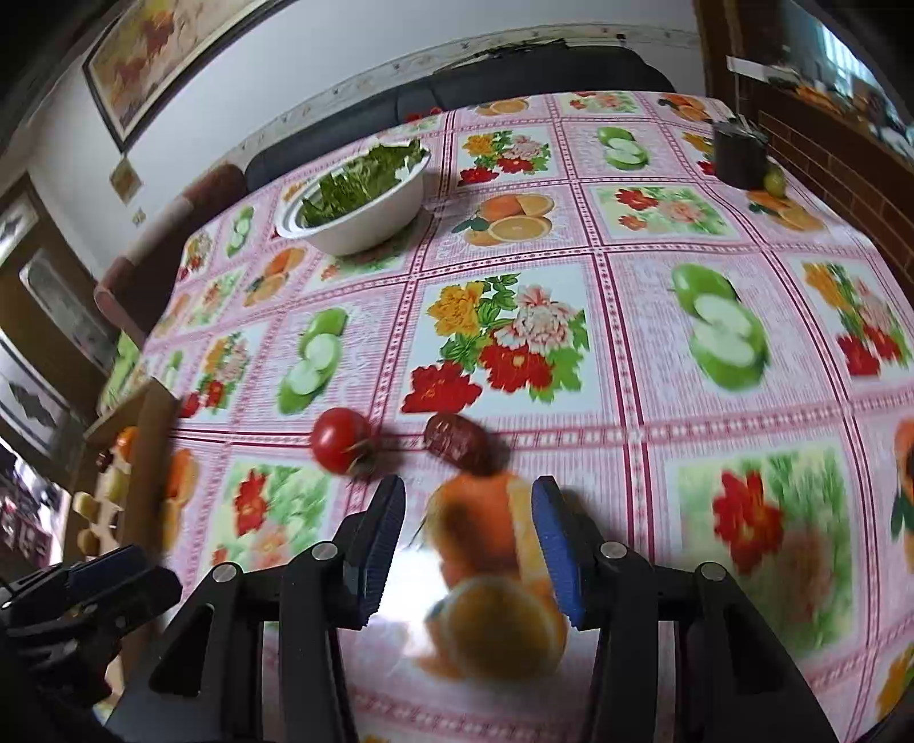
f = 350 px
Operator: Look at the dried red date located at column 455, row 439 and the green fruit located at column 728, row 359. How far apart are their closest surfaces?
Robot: 10.5 centimetres
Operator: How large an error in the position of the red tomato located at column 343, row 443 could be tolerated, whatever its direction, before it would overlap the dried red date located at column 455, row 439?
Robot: 2.2 centimetres
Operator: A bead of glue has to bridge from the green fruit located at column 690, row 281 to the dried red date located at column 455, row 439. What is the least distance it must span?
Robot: 12.4 centimetres
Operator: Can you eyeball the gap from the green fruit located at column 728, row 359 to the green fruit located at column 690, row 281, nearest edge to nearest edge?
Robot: 1.0 centimetres
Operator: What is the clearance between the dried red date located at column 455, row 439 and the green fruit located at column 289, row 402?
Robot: 9.3 centimetres
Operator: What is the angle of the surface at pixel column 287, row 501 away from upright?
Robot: 90 deg
